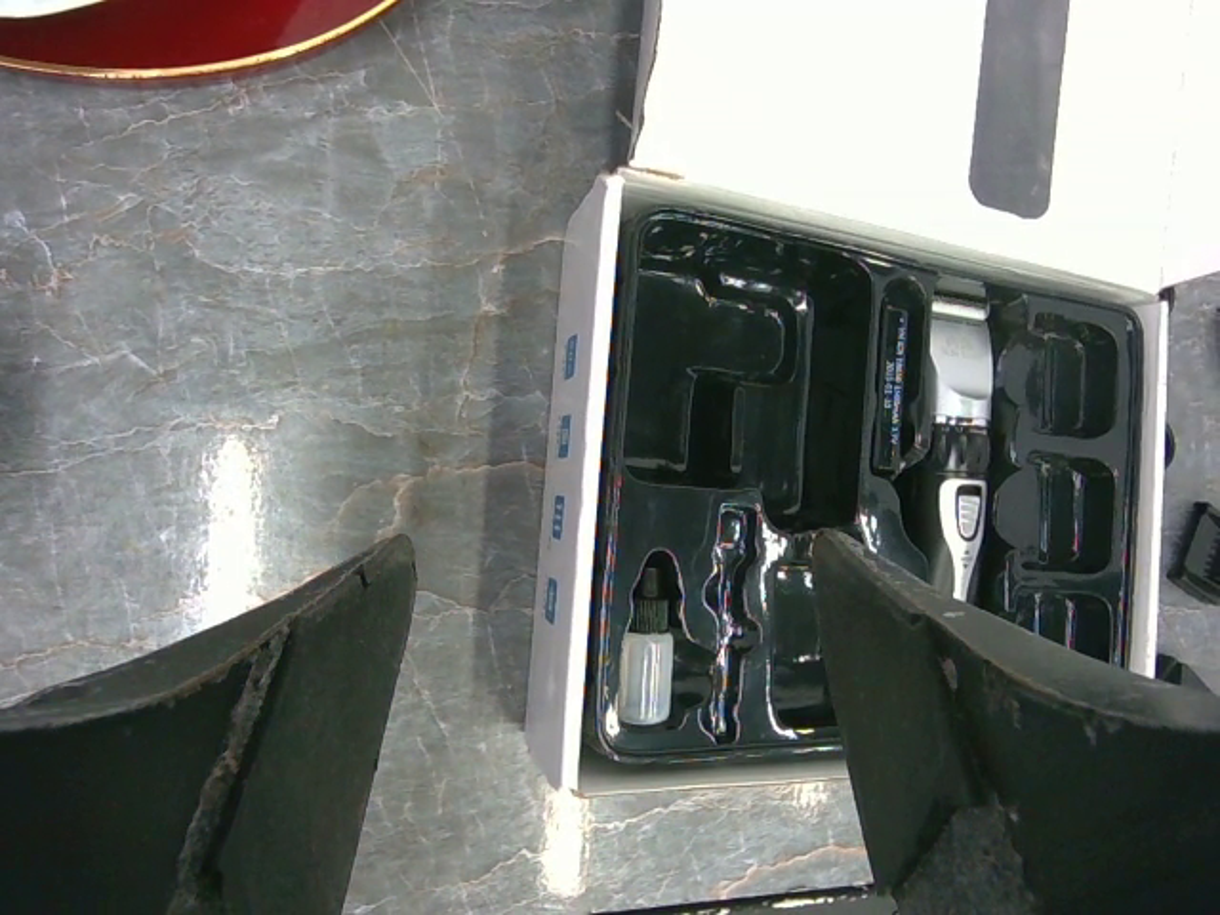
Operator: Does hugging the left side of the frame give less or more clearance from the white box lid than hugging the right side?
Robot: more
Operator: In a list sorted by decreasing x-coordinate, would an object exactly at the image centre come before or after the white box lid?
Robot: after
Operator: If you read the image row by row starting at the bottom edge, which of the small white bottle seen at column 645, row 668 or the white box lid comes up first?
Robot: the small white bottle
